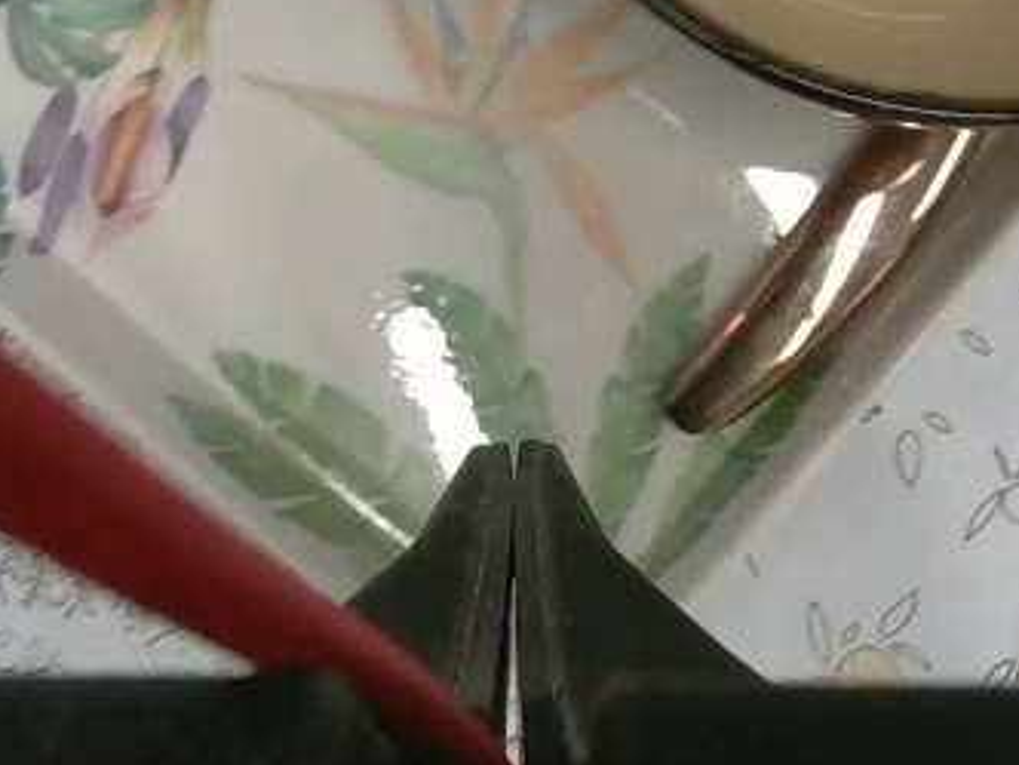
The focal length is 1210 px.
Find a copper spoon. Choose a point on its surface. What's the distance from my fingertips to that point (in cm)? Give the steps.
Where the fingertips would meet: pixel (517, 476), depth ≈ 14.9 cm
Copper spoon: pixel (891, 182), depth ≈ 20.6 cm
Forward = object depth − fingertip depth = 20.6 − 14.9 = 5.7 cm
Right of the fingertips ≈ 6.3 cm
Down from the fingertips ≈ -4.3 cm
Distance = √(forward² + right² + down²) = √(5.7² + 6.3² + (-4.3)²) = 9.5 cm
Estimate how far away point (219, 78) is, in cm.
22.4
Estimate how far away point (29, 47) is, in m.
0.228
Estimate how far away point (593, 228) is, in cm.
21.6
